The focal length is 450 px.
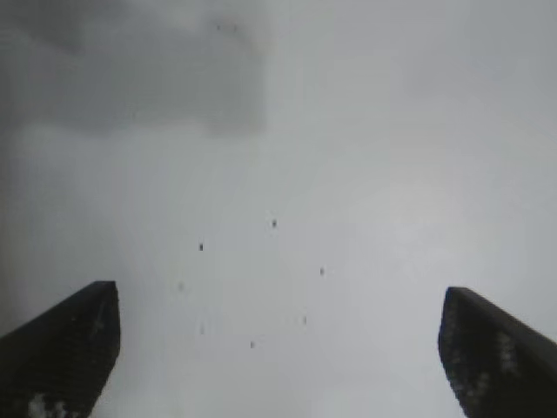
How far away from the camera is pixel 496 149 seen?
0.295m

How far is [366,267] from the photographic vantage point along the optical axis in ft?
1.013

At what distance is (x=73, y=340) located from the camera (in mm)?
96

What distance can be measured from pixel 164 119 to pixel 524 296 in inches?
10.79

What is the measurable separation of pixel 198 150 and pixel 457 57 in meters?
0.173

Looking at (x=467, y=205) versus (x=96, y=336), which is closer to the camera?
(x=96, y=336)

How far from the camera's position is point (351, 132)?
0.950 ft

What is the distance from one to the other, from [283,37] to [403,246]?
158mm

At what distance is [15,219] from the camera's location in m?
0.293

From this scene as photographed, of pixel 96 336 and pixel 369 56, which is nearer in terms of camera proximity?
pixel 96 336

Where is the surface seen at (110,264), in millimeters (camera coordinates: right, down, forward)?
(-114, 44, 301)

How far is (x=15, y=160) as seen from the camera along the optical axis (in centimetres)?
28.5

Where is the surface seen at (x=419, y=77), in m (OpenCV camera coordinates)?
(0.087, -0.077, 0.284)

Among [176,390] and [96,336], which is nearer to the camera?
[96,336]

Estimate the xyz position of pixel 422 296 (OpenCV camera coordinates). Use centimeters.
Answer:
(9.9, 6.8, 31.5)

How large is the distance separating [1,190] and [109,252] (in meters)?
0.077

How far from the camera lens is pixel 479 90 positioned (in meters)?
0.287

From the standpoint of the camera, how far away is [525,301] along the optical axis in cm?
31.8

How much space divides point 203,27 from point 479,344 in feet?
0.768

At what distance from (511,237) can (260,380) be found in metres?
0.202

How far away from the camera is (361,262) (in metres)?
0.308
